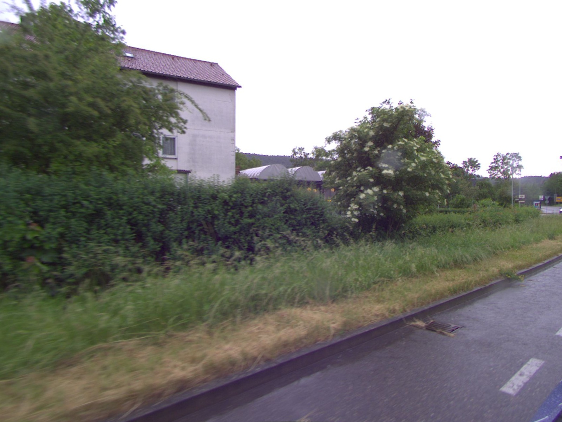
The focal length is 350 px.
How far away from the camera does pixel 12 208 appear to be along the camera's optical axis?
16.4 ft

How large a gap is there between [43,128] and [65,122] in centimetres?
131

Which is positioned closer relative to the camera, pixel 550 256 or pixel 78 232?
pixel 78 232

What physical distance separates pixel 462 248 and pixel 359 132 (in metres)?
3.98

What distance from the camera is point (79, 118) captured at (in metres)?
6.13

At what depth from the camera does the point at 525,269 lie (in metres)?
7.92

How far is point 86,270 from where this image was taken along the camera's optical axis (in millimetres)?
5857

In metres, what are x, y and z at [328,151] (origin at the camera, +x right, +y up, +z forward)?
(1.51, 1.79, 10.89)

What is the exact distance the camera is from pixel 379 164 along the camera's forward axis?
9.39 metres

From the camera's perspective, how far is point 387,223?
10753mm

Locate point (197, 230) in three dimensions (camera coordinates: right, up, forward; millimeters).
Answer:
(-1608, -358, 6808)

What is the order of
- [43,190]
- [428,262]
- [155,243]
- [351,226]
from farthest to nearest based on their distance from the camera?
1. [351,226]
2. [428,262]
3. [155,243]
4. [43,190]

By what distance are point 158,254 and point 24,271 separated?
2.06 metres

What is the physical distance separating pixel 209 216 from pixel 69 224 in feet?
8.19

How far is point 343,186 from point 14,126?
7889mm

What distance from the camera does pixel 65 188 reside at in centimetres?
554

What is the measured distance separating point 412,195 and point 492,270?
296 centimetres

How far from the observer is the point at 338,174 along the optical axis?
36.8ft

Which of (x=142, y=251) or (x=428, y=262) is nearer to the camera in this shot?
(x=142, y=251)

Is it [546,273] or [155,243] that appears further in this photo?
[546,273]

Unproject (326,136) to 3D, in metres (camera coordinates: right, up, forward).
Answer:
(1.37, 2.14, 10.37)

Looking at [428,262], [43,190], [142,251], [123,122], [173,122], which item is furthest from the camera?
[173,122]

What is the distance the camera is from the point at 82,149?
18.2 ft
